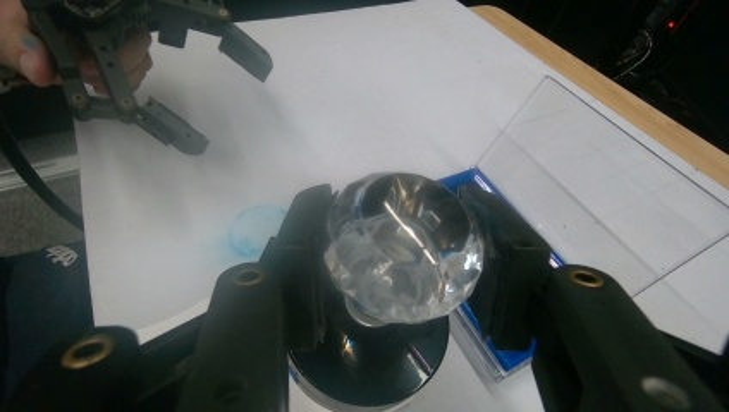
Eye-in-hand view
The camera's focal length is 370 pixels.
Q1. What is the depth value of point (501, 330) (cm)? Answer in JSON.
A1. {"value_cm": 8.0}

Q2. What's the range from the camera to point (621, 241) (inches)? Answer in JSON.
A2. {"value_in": 11.2}

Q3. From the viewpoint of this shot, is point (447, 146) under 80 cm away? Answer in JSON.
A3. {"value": true}

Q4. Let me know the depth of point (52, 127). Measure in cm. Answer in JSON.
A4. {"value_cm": 117.3}

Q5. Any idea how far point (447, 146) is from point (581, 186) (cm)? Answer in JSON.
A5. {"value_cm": 11.7}

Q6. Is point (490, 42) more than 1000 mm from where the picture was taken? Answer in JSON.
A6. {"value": false}

